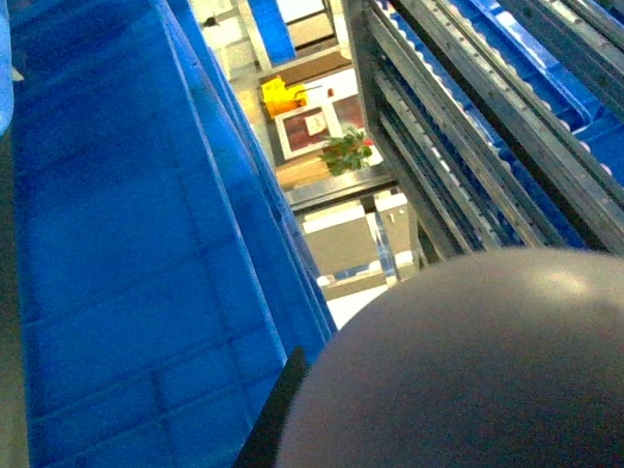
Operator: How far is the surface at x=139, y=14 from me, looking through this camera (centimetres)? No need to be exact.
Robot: Roughly 45 cm.
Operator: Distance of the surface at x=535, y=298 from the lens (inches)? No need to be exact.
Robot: Roughly 3 in.
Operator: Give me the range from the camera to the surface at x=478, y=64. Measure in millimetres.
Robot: Roughly 621 mm.
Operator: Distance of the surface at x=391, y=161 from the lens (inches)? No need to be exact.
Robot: Roughly 50 in.
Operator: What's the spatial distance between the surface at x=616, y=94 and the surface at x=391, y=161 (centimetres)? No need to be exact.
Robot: Roughly 87 cm.
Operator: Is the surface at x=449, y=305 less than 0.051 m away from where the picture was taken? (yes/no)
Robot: No.
